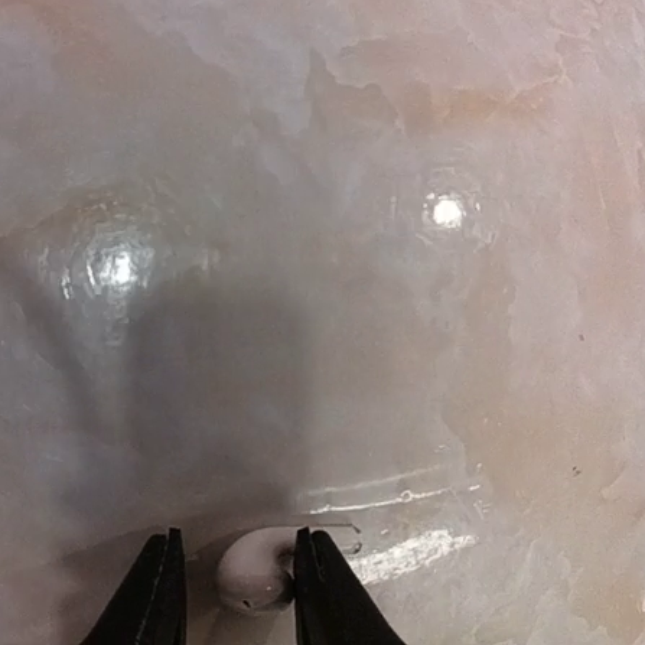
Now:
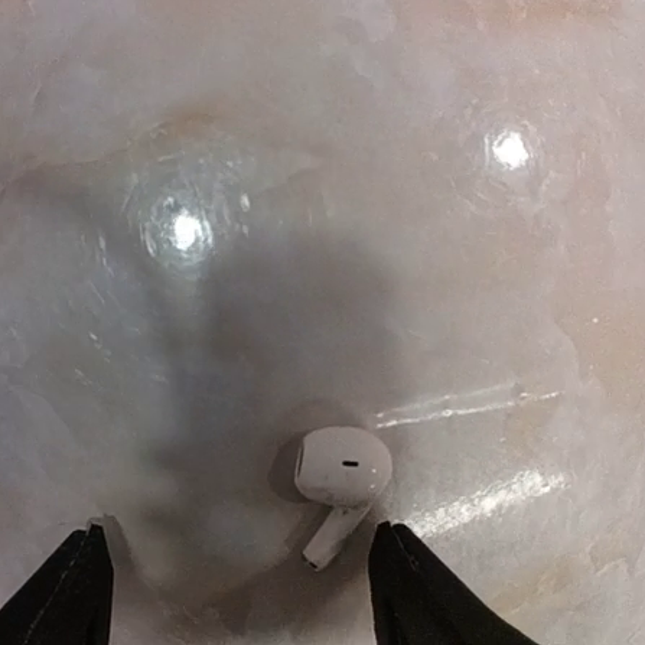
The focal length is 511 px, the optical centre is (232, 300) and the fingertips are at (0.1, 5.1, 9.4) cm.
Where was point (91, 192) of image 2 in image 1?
[0, 267]
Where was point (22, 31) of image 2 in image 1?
out of view
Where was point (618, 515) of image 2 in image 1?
[505, 600]
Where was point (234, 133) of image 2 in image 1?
[137, 221]
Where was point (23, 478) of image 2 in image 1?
out of view
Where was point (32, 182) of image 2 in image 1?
out of view
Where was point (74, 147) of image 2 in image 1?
out of view
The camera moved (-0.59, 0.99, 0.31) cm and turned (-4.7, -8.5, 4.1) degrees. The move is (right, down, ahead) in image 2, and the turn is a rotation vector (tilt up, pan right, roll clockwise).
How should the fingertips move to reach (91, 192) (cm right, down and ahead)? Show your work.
Match in image 1: (0, 267)
Lens distortion: large, but it has little effect on this depth
Corrected for the turn = (0, 267) rotated by (4.7, 8.5, -4.1) degrees = (82, 241)
Shift in y = 241 - 192 = 49 px
Pixels from centre = 241 - 300 = -59 px
Depth = (focal length · move down - pixels from centre · move ahead) / shift = (511 · 0.99 - (-59) · 0.31) / 49 = (505.89 - (-18.29)) / 49 = 524.18 / 49 = 10.7 cm
Right of the camera ≈ -3.1 cm
Down from the camera ≈ -2.4 cm
From the fingertips = (right, down, depth) - fingertips = (-3.1, -2.4, 10.7) - (0.1, 5.1, 9.4) = (-3.2, -7.5, 1.3) cm
Between the fingers? no
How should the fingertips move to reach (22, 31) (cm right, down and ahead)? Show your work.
Match in image 1: out of view, so can't triangulate
Depth by eye ≈ 9.7 cm
Right of the camera ≈ -4.7 cm
Down from the camera ≈ -6.0 cm
From the fingertips = (right, down, depth) - fingertips = (-4.7, -6.0, 9.7) - (0.1, 5.1, 9.4) = (-4.8, -11.1, 0.3) cm
Between the fingers? no
